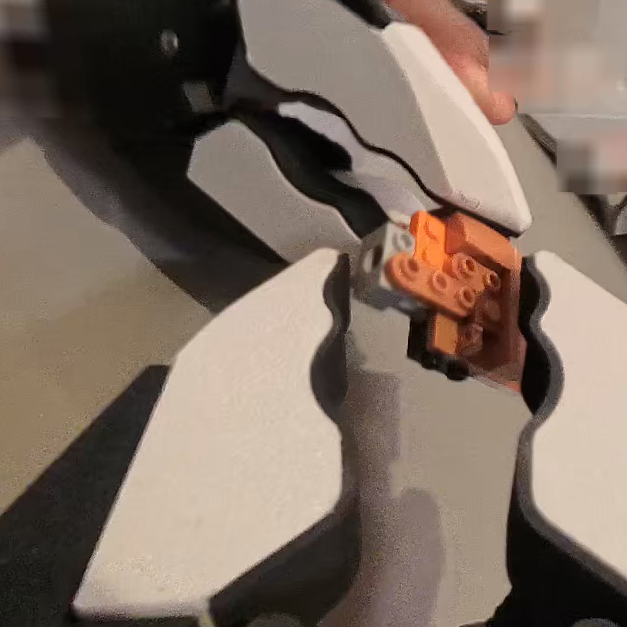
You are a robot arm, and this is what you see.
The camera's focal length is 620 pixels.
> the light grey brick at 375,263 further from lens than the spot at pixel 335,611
no
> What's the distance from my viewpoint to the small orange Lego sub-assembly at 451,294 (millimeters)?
132 mm from the camera.
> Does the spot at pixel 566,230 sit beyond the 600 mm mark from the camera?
no
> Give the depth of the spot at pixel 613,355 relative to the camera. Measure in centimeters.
It's about 9.0 cm away.
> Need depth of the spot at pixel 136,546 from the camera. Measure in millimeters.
The spot at pixel 136,546 sits about 73 mm away.
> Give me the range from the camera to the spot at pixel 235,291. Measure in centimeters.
The camera is 23.2 cm from the spot at pixel 235,291.
